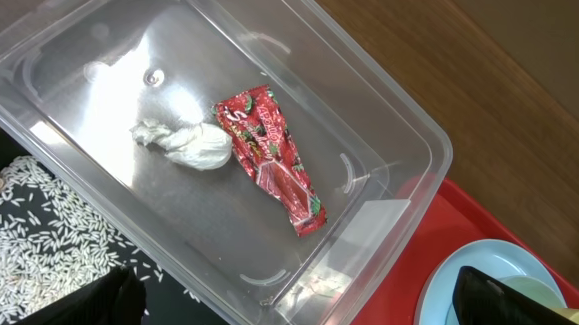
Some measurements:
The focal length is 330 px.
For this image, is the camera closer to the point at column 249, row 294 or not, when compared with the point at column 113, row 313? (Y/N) N
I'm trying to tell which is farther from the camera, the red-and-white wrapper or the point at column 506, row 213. the point at column 506, row 213
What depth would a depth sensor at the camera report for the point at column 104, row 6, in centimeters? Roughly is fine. 29 cm
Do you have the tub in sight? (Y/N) Y
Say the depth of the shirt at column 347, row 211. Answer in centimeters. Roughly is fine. no shirt in view
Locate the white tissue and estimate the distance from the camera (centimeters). column 183, row 144, 25 cm
